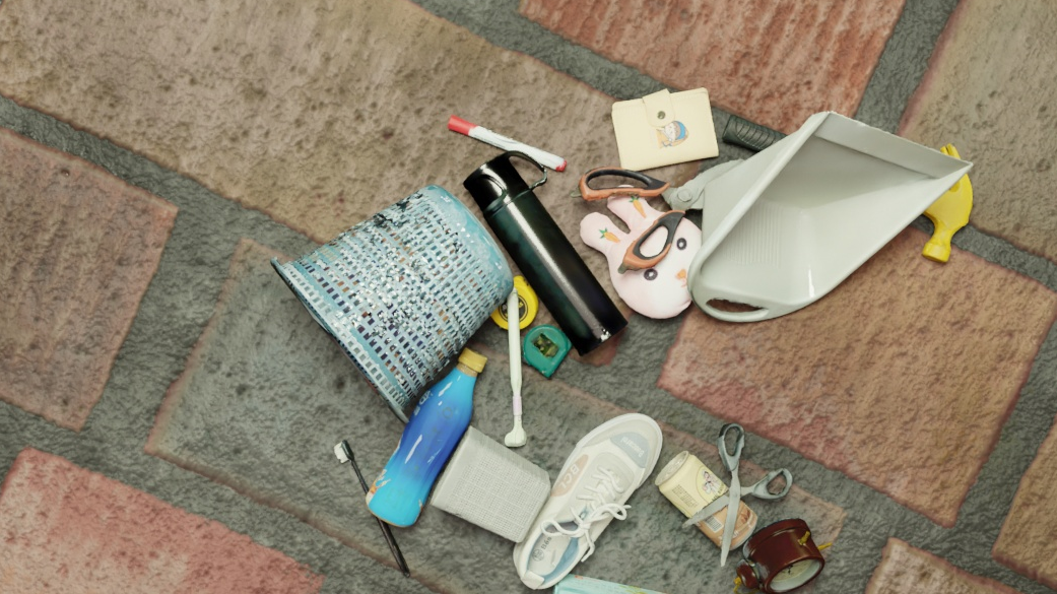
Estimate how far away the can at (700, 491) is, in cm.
108.9
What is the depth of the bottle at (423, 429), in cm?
108.4
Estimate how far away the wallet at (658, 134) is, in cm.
108.6
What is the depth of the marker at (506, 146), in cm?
109.1
